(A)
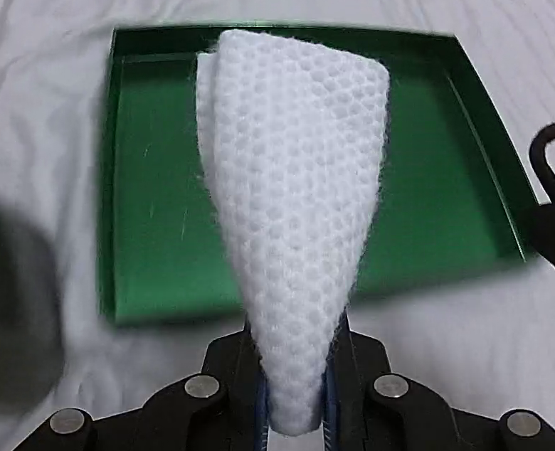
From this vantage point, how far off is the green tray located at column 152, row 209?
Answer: 27.2 centimetres
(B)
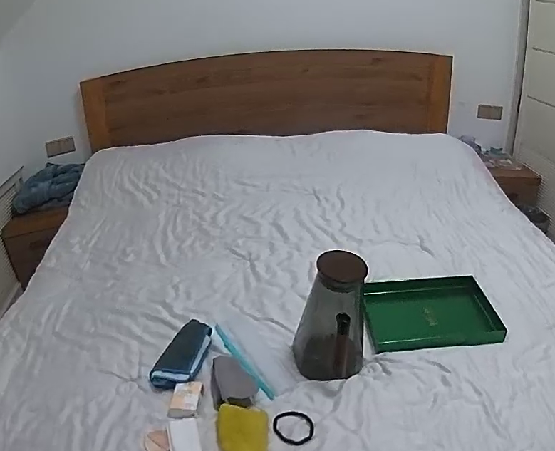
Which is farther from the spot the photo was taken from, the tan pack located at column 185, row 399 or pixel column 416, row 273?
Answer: pixel column 416, row 273
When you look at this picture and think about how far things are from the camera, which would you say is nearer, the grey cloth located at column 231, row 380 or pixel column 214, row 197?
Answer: the grey cloth located at column 231, row 380
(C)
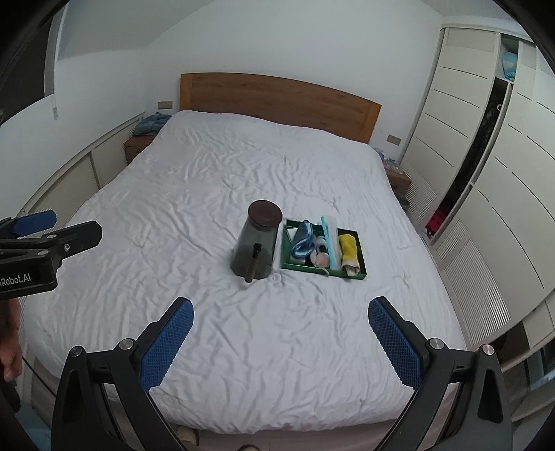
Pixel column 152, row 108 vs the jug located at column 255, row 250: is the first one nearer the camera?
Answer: no
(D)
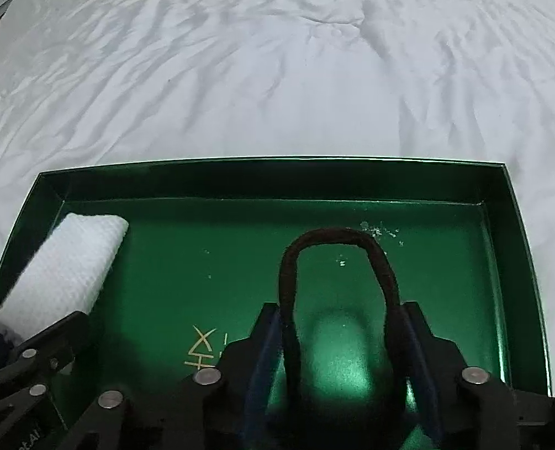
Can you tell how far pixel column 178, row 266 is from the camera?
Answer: 18.4 centimetres
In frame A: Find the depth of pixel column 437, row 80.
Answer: 37.3 centimetres
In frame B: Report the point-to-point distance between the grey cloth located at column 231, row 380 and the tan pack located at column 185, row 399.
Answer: 9.4 centimetres
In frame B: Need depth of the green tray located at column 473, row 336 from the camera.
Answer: 85.0 centimetres
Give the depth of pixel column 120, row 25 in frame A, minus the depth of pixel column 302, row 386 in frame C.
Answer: -11.5 centimetres
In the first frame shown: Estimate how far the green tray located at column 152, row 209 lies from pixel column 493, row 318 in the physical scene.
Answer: 24.3 centimetres
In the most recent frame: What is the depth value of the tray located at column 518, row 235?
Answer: 13.4 centimetres
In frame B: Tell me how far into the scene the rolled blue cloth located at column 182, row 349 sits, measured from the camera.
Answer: 83.8 centimetres
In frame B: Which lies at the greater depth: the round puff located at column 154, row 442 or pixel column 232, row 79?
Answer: pixel column 232, row 79
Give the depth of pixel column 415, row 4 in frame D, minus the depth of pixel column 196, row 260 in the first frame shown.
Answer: 5.8 centimetres
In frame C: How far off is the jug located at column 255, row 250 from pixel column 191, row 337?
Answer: 28.7 centimetres
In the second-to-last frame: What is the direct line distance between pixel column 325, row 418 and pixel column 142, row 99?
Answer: 263.6 centimetres
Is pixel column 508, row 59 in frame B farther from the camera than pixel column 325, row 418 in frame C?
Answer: yes
